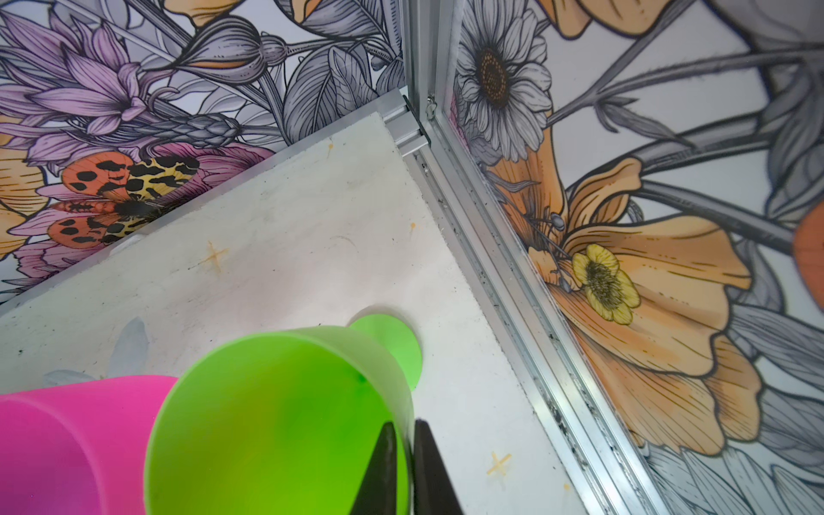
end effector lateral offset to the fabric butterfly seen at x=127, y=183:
24.9 centimetres to the left
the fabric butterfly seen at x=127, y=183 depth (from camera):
25.7 centimetres
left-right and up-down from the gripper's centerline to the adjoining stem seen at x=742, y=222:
13.7 centimetres to the right, 5.1 centimetres up
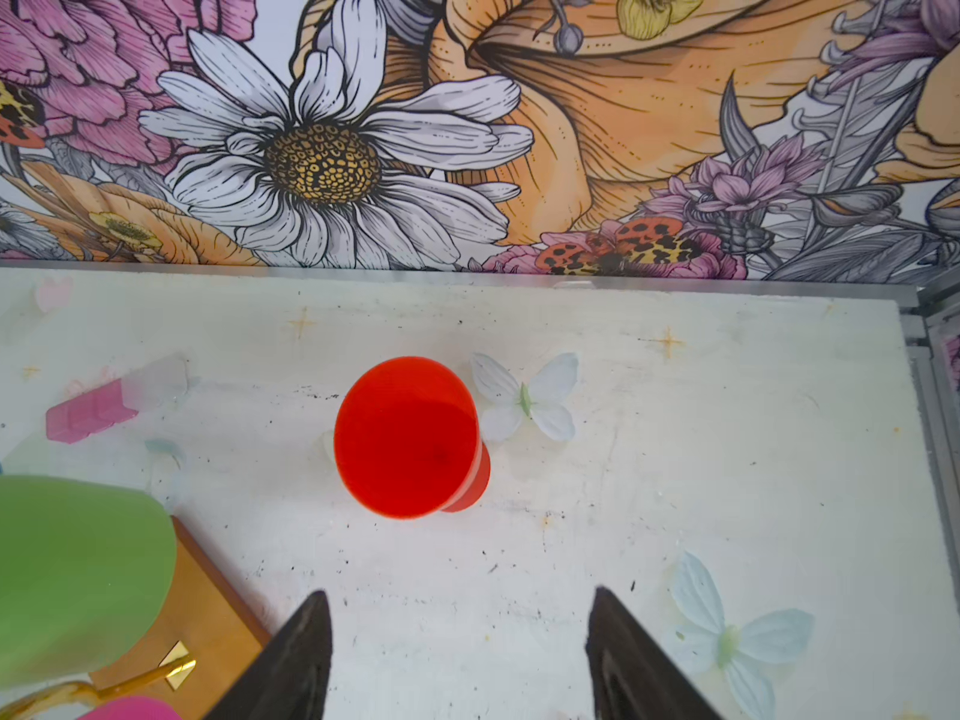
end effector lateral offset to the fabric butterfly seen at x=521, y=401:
5.5 centimetres to the right
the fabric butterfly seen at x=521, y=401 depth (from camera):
38.4 centimetres
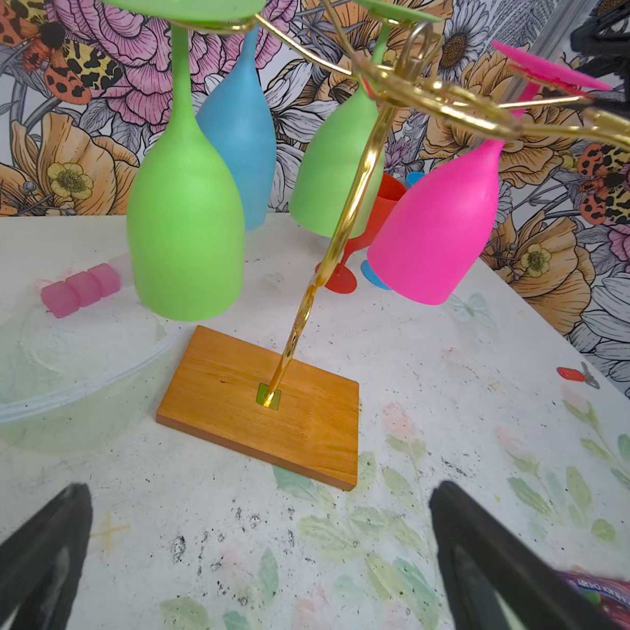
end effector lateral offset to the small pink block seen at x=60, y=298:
24.5 centimetres to the left
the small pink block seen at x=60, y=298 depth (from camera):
42.6 centimetres
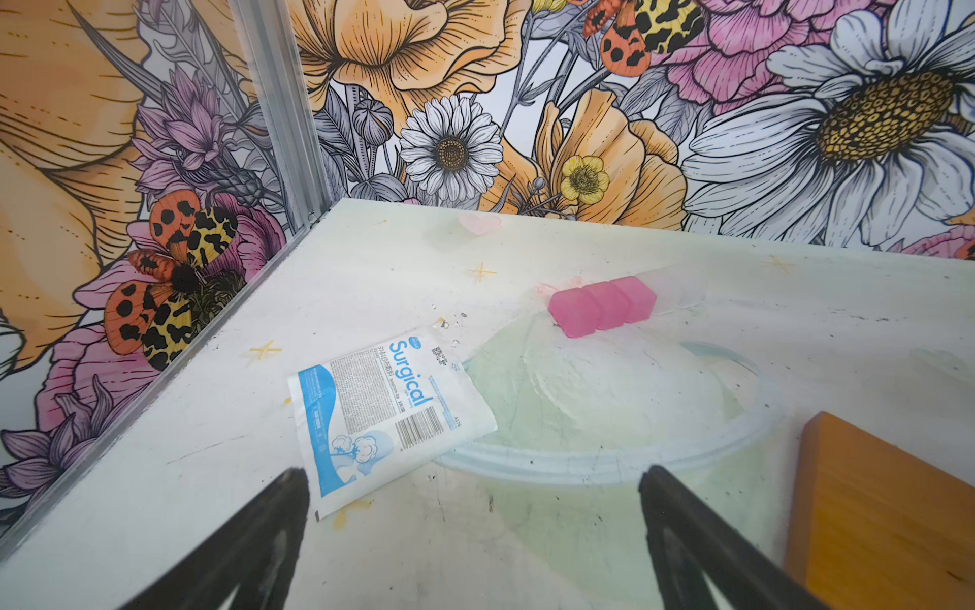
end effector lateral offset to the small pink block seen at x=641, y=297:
14.3 centimetres to the right
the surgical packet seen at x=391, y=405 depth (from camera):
22.7 centimetres
